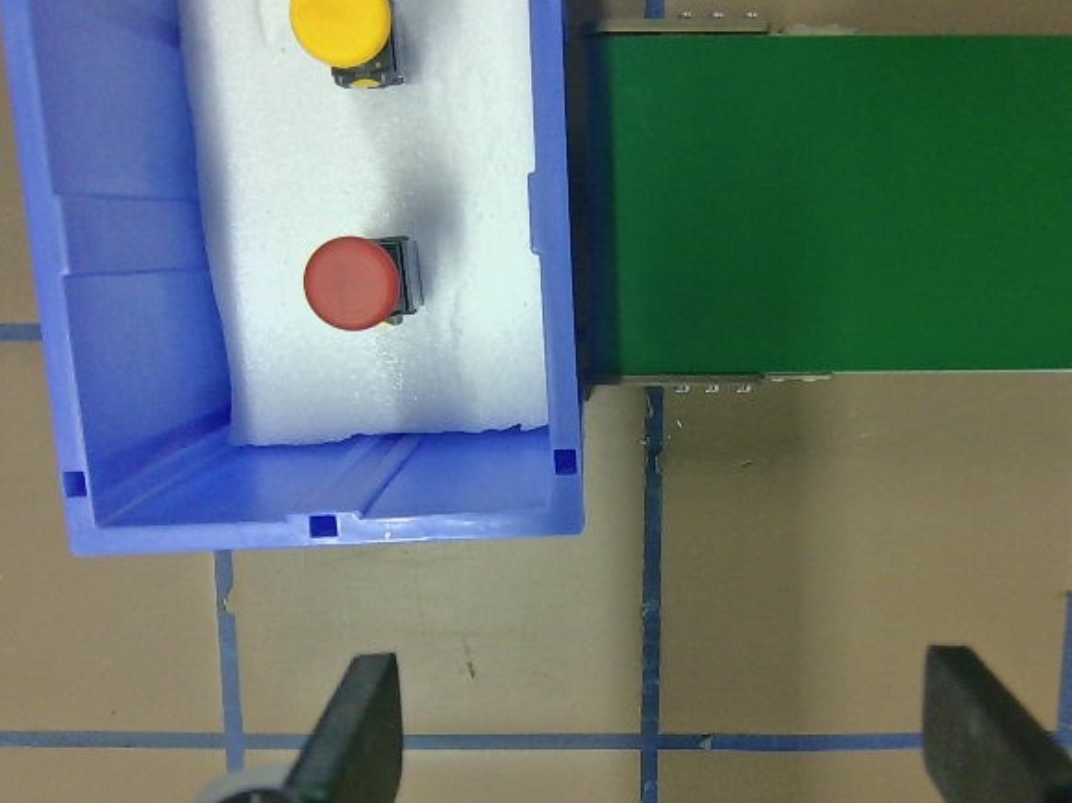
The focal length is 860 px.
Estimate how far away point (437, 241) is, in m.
0.418
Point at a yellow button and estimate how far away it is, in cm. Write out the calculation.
Position in the image: (343, 21)
Endpoints: (291, 15), (391, 15)
Apparent span = 391 − 291 = 100 px
Actual span ≈ 3.8 cm
Distance = focal length × actual span ÷ apparent span = 860 × 3.8 ÷ 100 = 32.7 cm
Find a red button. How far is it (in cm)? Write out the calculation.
Position in the image: (350, 276)
Endpoints: (304, 284), (400, 284)
Apparent span = 400 − 304 = 96 px
Actual span ≈ 3.8 cm
Distance = focal length × actual span ÷ apparent span = 860 × 3.8 ÷ 96 = 34.0 cm
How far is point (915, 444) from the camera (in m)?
0.469
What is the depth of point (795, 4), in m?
0.434
